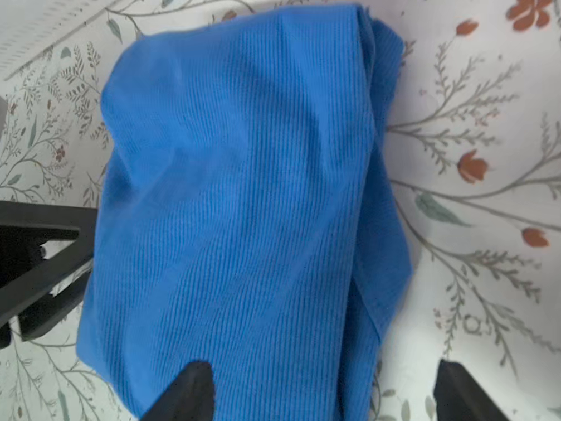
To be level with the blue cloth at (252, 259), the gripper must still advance 5 cm.
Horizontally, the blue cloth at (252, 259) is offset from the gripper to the left.
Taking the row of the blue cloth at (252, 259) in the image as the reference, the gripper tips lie below it.
